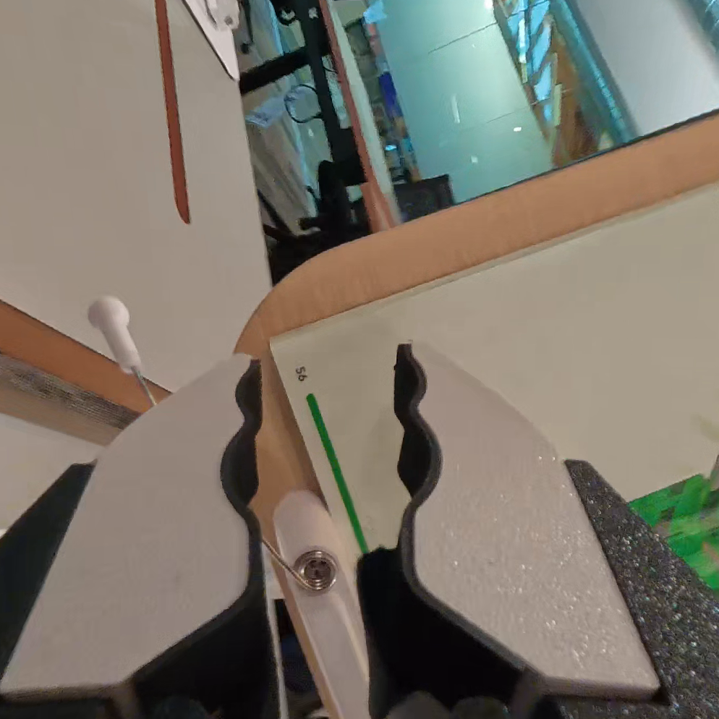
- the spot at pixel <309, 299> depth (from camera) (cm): 16.0
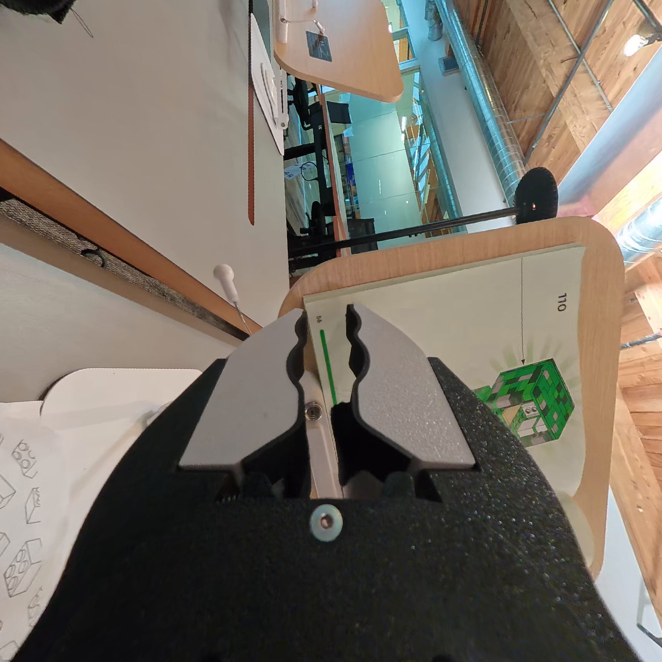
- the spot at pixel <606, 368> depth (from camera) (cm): 19.8
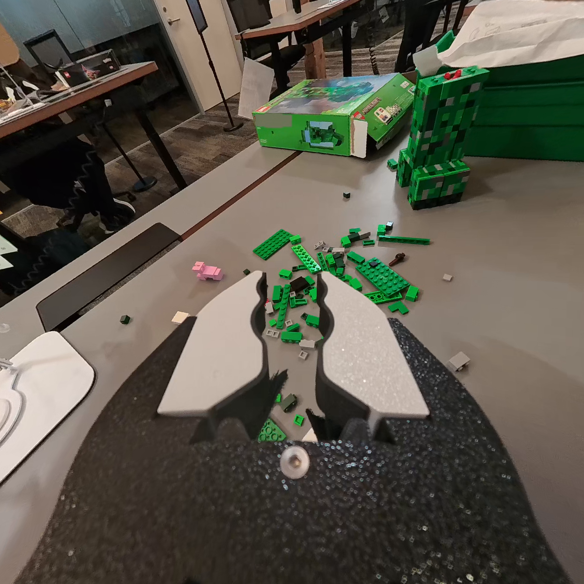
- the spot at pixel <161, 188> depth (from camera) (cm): 231.8
